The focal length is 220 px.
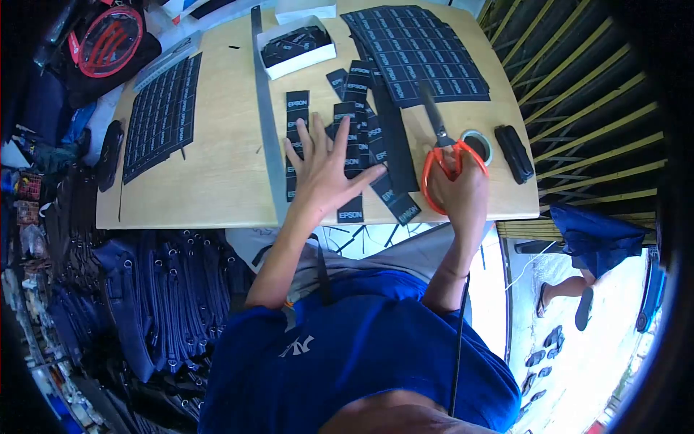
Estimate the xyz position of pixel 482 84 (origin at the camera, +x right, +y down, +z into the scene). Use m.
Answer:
(0.295, -0.267, 0.305)

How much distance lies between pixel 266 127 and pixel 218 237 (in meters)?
0.581

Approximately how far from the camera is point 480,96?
12.03 inches

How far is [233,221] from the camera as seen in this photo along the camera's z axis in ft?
1.121

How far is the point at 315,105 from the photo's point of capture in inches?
13.39

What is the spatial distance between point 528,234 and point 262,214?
1.092m

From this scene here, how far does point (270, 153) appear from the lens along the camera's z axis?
0.343 metres

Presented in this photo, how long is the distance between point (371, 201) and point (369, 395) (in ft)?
0.830

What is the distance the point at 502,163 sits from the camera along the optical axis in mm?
298

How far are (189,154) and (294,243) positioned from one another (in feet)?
0.963

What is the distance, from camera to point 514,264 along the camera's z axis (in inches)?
37.49

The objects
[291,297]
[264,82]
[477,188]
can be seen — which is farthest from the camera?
[291,297]

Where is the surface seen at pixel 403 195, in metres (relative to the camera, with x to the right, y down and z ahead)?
(0.104, -0.035, 0.319)

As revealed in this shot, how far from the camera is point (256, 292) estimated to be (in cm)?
32.3

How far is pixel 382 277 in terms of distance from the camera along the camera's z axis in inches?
20.63

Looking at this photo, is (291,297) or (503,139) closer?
(503,139)

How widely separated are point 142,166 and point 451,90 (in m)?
0.688

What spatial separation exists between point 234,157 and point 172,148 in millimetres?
179

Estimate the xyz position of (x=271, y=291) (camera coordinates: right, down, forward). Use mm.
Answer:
(-96, 110, 317)

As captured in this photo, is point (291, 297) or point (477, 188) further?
point (291, 297)

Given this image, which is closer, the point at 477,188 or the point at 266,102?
the point at 477,188

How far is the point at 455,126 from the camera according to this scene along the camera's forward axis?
317mm

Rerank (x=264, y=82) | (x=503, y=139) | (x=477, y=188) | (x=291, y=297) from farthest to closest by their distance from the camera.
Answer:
(x=291, y=297)
(x=264, y=82)
(x=503, y=139)
(x=477, y=188)
